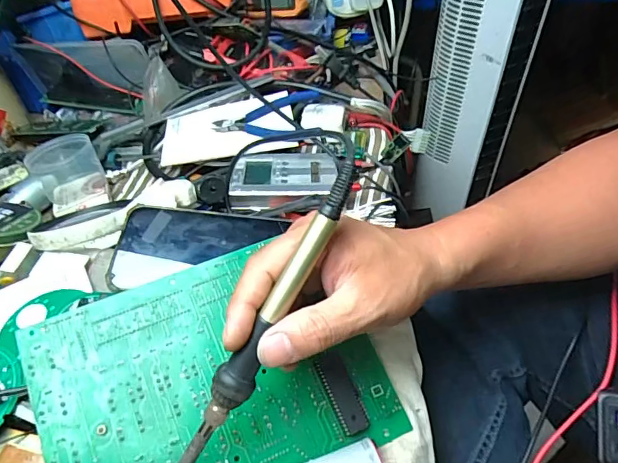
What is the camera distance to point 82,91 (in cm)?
54.3

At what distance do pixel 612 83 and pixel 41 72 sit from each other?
1.324 metres

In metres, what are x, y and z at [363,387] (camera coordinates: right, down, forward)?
(0.037, 0.107, 0.318)

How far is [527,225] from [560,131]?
3.861ft

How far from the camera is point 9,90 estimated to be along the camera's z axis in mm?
513

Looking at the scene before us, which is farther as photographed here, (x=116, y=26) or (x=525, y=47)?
(x=525, y=47)

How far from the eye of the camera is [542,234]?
1.064 ft

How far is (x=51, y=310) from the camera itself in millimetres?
329

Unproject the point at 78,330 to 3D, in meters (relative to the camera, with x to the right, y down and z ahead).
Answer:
(-0.152, 0.065, 0.298)

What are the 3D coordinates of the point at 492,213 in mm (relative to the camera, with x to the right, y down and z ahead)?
(122, -12, 316)

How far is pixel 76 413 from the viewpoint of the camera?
279mm

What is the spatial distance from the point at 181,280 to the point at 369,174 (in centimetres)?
25.0

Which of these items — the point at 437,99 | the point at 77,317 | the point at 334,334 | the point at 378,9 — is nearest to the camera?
the point at 334,334

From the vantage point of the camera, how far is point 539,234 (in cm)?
32.4

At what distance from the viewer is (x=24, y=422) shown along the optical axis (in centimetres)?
28.7

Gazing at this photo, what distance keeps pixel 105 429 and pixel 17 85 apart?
489mm

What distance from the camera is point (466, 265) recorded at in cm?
29.5

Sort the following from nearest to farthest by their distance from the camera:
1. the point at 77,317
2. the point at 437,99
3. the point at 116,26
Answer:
the point at 77,317 → the point at 116,26 → the point at 437,99

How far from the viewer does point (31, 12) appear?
526 millimetres

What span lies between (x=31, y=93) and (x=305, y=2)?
0.376 m

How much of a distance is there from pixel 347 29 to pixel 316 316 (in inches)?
21.28

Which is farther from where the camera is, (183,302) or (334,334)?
(183,302)

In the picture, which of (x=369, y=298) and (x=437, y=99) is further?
(x=437, y=99)
